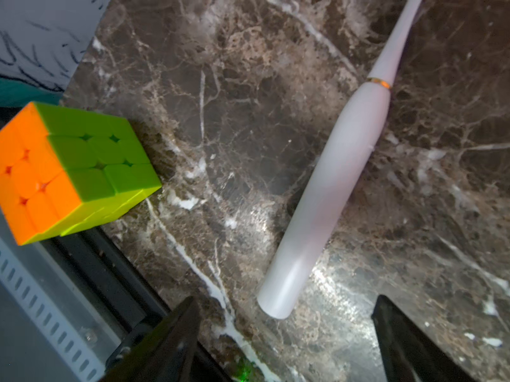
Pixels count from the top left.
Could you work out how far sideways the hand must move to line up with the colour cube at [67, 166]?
11 centimeters to the left
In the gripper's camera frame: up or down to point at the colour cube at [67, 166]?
up
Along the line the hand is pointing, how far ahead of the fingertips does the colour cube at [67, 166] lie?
4 centimeters
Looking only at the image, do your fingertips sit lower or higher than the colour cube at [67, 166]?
lower
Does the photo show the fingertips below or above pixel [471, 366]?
above
